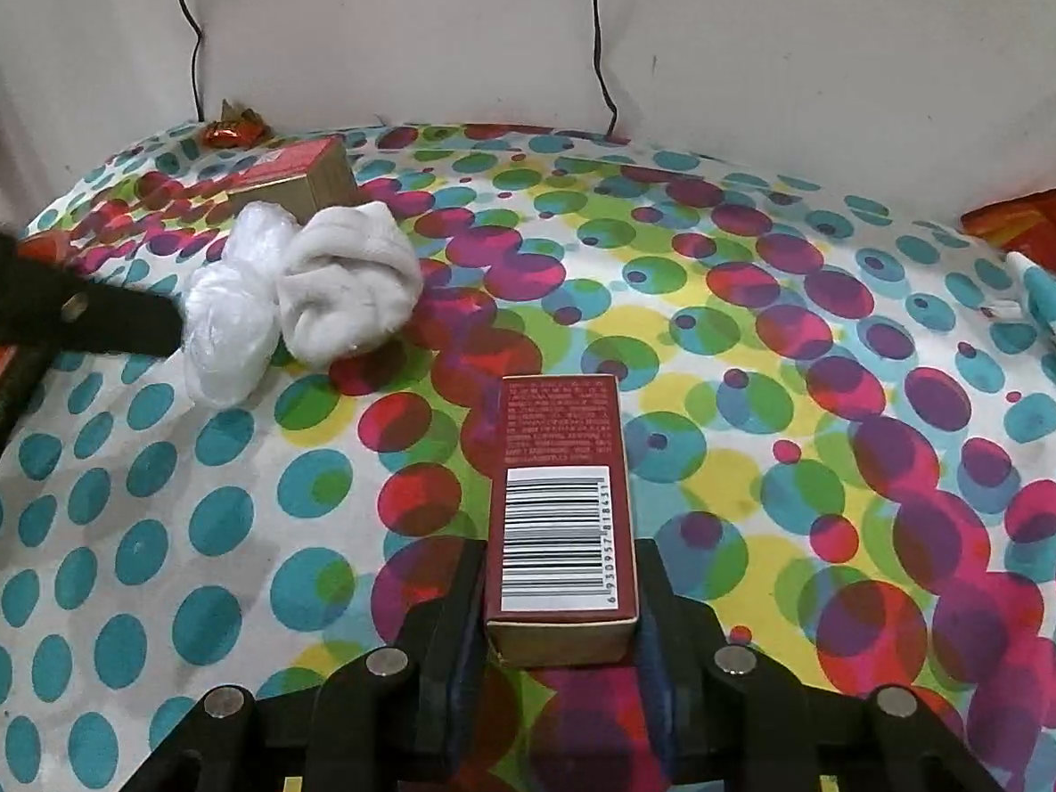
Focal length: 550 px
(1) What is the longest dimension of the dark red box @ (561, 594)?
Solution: I'd say 6.5 cm.
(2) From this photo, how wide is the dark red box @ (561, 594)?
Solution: About 2.7 cm, judging by the image.
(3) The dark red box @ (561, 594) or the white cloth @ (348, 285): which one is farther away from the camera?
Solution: The white cloth, it's more distant.
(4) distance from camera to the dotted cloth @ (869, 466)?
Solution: About 14.2 cm.
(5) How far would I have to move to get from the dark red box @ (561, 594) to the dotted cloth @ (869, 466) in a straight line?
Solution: ~10.3 cm
